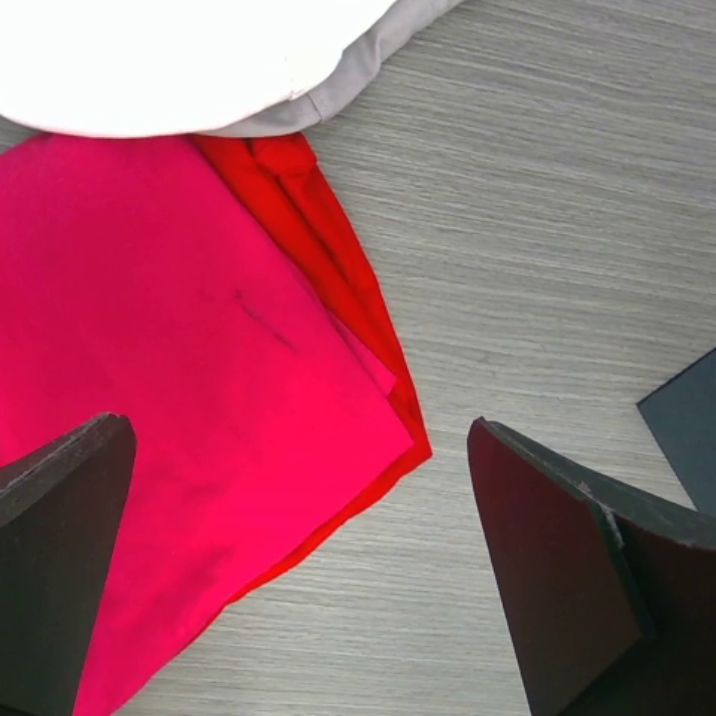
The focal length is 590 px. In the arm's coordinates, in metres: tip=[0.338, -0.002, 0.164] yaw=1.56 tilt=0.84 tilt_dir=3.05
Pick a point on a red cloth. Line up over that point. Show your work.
Red cloth: pixel (94, 276)
Spot straight below the gripper: (278, 390)
Gap right in the picture ≈ -0.082 m
Gap up in the picture ≈ 0.051 m
Picture right, in the arm's axes = (cos(yaw), sin(yaw)) = (cos(1.56), sin(1.56)) = (0.011, 1.000)
Picture up, in the arm's axes = (-sin(yaw), cos(yaw)) = (-1.000, 0.011)
Move = gap right × picture right + gap up × picture up = -0.082 × (0.011, 1.000) + 0.051 × (-1.000, 0.011) = (-0.052, -0.081) m
Goal = tip + move = (0.338, -0.002) + (-0.052, -0.081) = (0.286, -0.083) m
Length of the move = √((-0.052)² + (-0.081)²) = 0.096 m
Lined up before moving (within 0.02 m)? 0.096 ≥ 0.02, so no
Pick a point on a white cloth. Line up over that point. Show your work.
White cloth: pixel (91, 67)
Spot straight below the gripper: (278, 390)
Gap right in the picture ≈ -0.079 m
Gap up in the picture ≈ 0.138 m
Picture right, in the arm's axes = (cos(yaw), sin(yaw)) = (cos(1.56), sin(1.56)) = (0.011, 1.000)
Picture up, in the arm's axes = (-sin(yaw), cos(yaw)) = (-1.000, 0.011)
Move = gap right × picture right + gap up × picture up = -0.079 × (0.011, 1.000) + 0.138 × (-1.000, 0.011) = (-0.139, -0.077) m
Goal = tip + move = (0.338, -0.002) + (-0.139, -0.077) = (0.199, -0.079) m
Length of the move = √((-0.139)² + (-0.077)²) = 0.159 m
Lined up before moving (within 0.02 m)? 0.159 ≥ 0.02, so no
